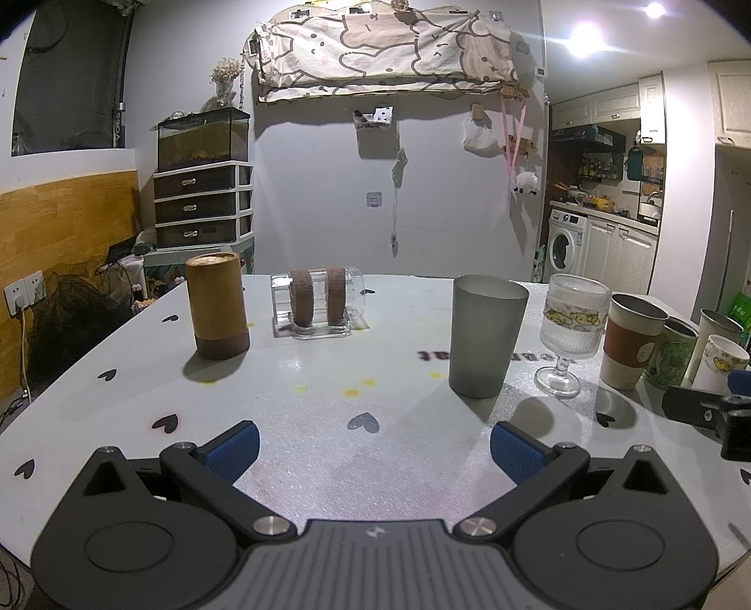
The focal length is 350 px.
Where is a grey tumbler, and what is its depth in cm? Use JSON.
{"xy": [488, 306], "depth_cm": 30.0}
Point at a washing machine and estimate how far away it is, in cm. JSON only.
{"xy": [564, 257], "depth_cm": 276.6}
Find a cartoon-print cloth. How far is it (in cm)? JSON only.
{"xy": [322, 54], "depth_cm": 94.6}
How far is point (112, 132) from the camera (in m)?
0.983
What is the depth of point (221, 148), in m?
0.970
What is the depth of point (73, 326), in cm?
67.5
